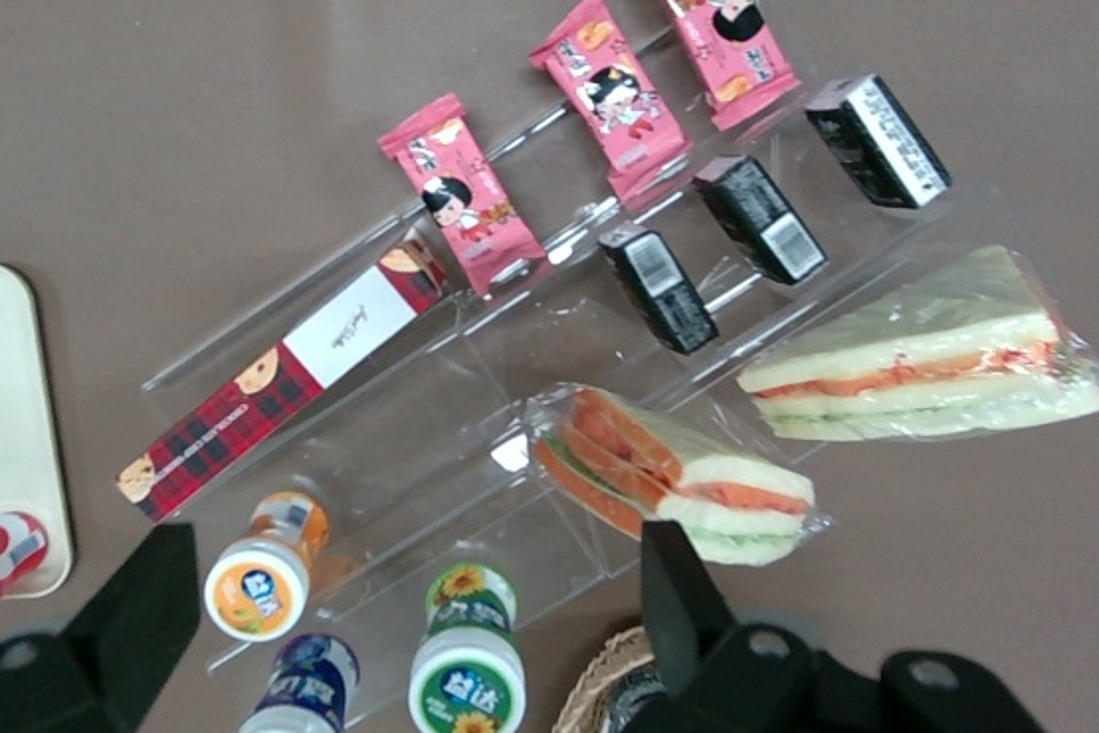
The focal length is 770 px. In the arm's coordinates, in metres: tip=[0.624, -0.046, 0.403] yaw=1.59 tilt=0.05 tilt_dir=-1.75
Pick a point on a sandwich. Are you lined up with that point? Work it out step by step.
Sandwich: pixel (961, 353)
Spot straight below the gripper: (490, 283)
Offset right in the picture: about 0.208 m
Offset up in the picture: about -0.010 m
Picture right, in the arm's axes = (cos(yaw), sin(yaw)) = (cos(1.59), sin(1.59)) = (-0.019, 1.000)
Picture up, in the arm's axes = (-sin(yaw), cos(yaw)) = (-1.000, -0.019)
Move = offset right * picture right + offset up * picture up = 0.208 * (-0.019, 1.000) + (-0.010) * (-1.000, -0.019) = (0.006, 0.208) m
Target = tip + move = (0.624, -0.046) + (0.006, 0.208) = (0.630, 0.162) m
Length of the move = sqrt(0.006^2 + 0.208^2) = 0.208 m
Lined up (within 0.02 m)? 0.208 >= 0.02, so no
